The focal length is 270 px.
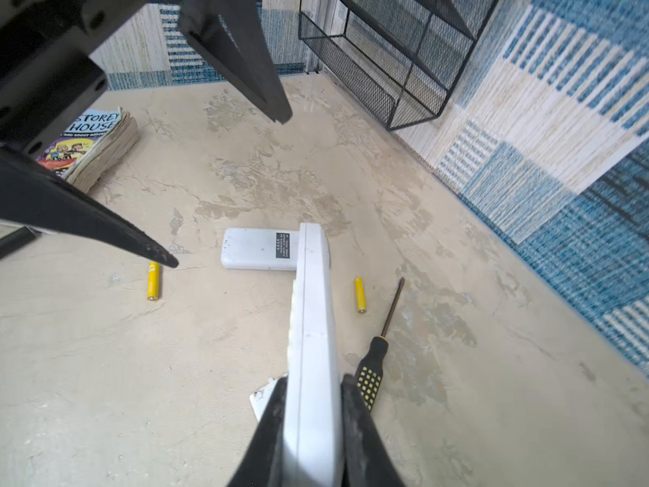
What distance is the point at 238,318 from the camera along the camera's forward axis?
301mm

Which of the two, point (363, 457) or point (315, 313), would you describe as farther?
point (315, 313)

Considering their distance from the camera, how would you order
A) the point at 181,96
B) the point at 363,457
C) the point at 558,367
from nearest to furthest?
the point at 363,457 → the point at 558,367 → the point at 181,96

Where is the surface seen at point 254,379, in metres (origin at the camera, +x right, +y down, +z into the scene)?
(-0.070, 0.126, 0.271)

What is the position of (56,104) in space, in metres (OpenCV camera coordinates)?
(-0.118, -0.057, 0.115)

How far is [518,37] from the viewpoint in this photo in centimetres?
40.6

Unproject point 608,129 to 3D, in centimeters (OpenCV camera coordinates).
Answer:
(36.3, -13.7, 36.3)

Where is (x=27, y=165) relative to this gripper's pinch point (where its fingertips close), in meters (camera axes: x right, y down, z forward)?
(-0.097, -0.074, -0.005)

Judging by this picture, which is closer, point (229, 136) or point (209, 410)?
point (209, 410)

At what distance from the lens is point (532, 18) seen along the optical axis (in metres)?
0.387

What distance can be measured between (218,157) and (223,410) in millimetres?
344

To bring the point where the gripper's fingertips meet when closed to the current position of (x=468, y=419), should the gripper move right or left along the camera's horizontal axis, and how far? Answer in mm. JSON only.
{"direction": "right", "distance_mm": 155}

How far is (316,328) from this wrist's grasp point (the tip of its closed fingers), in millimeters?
21

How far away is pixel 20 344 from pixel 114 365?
0.284 ft

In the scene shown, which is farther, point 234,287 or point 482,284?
point 482,284

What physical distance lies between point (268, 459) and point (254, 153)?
1.500 feet

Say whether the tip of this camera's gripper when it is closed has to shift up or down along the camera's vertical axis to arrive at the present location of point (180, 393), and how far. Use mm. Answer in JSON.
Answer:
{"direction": "down", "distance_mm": 81}

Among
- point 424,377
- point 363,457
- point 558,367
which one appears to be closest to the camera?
point 363,457

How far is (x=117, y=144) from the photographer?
1.236 feet

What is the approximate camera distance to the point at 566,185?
413 millimetres

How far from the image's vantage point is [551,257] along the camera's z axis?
455mm

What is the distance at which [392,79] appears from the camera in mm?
547

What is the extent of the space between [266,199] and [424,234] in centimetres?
25.1

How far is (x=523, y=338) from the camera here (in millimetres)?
369

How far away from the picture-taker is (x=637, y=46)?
0.325m

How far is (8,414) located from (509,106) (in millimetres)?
680

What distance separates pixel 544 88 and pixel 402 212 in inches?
9.86
